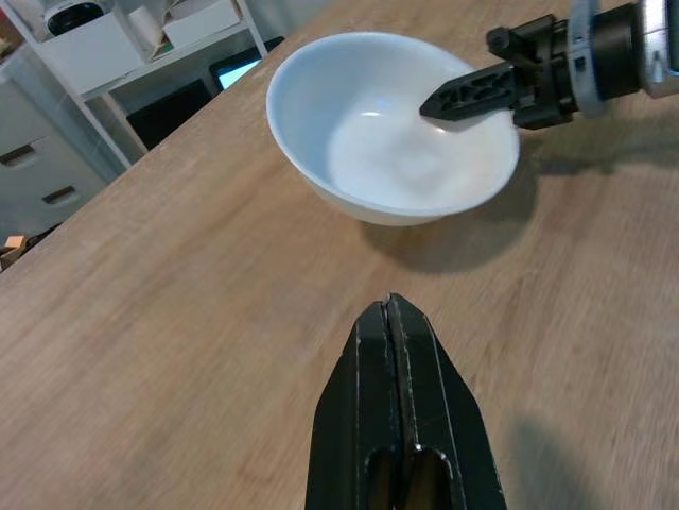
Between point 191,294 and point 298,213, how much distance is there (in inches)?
4.06

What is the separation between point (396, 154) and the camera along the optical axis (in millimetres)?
282

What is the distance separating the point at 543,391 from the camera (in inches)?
7.62

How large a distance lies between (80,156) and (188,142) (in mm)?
781

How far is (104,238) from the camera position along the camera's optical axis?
43.0 cm

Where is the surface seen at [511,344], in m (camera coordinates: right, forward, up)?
(0.083, 0.213, -0.046)

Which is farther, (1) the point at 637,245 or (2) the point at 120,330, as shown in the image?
(2) the point at 120,330

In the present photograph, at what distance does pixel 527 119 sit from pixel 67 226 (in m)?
0.474

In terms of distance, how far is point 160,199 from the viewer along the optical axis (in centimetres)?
44.7

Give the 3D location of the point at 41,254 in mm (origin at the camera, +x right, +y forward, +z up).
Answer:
(-318, 453, -4)

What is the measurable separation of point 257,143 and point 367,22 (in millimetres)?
282

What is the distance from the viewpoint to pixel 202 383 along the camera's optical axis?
0.852 feet

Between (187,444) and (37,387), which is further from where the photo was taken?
(37,387)

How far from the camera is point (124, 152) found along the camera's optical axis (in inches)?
48.22

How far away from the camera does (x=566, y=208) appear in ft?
0.862

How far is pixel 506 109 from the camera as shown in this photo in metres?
0.258

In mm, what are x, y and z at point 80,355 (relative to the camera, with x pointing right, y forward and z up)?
(-195, 317, -77)

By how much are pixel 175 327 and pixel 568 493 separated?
0.249 meters

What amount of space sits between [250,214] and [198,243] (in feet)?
0.165

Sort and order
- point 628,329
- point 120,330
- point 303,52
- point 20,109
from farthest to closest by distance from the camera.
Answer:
point 20,109 > point 120,330 > point 303,52 > point 628,329

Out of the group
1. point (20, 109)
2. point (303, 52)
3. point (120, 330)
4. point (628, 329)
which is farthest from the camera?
point (20, 109)

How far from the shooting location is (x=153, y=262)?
1.214ft

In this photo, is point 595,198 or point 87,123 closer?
point 595,198
